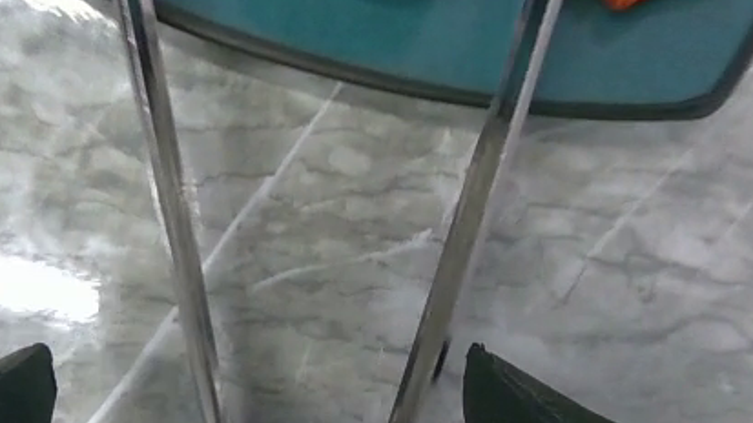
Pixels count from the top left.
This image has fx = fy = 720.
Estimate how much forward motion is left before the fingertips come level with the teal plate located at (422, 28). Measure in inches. 2.2in in the pointing direction.
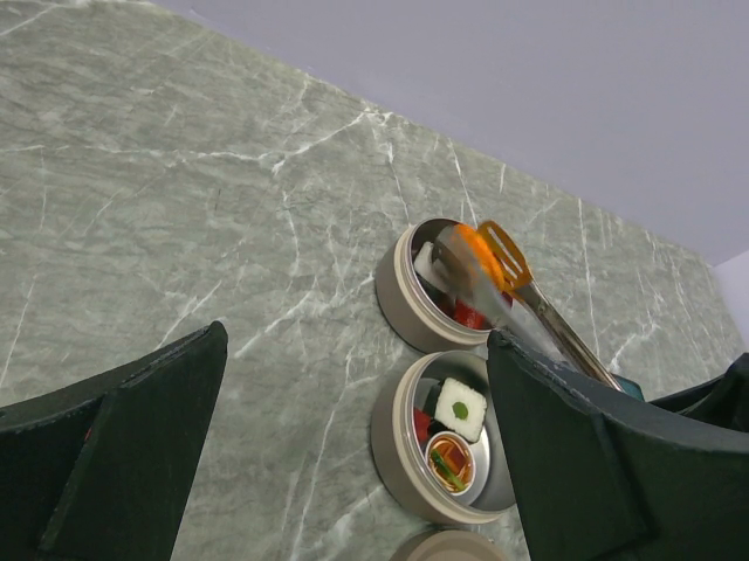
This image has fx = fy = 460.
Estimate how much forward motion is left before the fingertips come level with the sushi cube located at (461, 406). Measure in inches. 2.6in in the pointing direction.
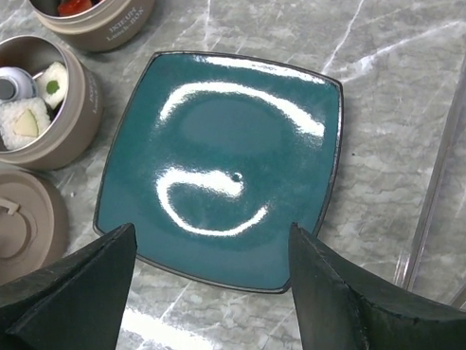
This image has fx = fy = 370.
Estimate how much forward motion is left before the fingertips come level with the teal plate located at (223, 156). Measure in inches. 5.3in in the pointing direction.
